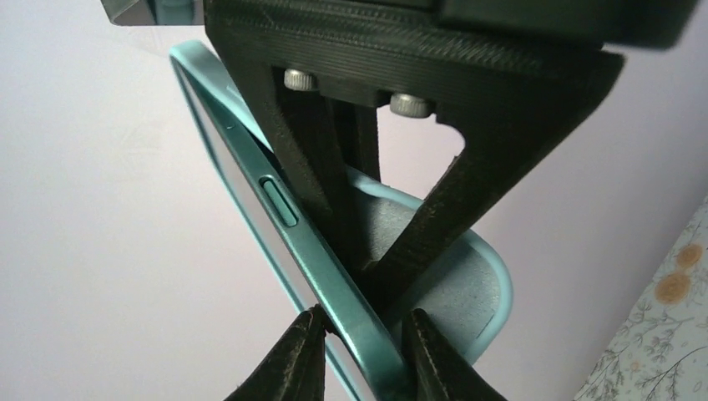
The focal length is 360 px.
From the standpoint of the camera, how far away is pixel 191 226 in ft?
1.62

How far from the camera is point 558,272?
1.475 ft

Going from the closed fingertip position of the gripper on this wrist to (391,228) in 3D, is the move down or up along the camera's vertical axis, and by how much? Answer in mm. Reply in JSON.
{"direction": "up", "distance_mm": 27}

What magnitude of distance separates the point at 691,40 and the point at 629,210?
0.21m

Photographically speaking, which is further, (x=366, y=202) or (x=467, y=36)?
(x=366, y=202)

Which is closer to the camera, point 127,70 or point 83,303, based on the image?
point 127,70

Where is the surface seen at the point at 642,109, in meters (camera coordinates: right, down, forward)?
(0.343, -0.108, 0.426)

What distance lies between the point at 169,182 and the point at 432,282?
0.48m

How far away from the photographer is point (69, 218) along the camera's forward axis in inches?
20.06

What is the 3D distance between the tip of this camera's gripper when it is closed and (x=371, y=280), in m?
0.01

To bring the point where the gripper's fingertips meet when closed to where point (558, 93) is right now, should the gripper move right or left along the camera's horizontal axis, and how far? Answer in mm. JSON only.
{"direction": "right", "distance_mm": 24}

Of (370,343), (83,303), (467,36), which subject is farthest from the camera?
(83,303)

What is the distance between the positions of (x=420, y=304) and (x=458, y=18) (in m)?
0.07

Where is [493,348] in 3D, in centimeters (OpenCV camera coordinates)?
(17.9, 19.3, 46.5)

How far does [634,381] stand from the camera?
0.38 m

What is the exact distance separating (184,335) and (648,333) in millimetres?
577

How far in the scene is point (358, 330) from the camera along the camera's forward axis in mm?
83

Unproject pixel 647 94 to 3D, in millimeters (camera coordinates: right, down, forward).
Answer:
(347, -124, 425)

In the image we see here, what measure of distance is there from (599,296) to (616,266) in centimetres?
4.2

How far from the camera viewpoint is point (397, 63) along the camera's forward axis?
5.3 cm

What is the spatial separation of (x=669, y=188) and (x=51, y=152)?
2.665 ft

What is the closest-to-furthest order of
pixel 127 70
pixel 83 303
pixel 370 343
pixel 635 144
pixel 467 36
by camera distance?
pixel 467 36 → pixel 370 343 → pixel 635 144 → pixel 127 70 → pixel 83 303

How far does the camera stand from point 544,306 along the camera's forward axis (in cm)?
45.4

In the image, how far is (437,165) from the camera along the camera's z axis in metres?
0.45

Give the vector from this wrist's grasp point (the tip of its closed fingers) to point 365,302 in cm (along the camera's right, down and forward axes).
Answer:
(0.1, -1.0, -0.9)

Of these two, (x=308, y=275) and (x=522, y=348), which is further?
(x=522, y=348)

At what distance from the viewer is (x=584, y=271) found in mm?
447
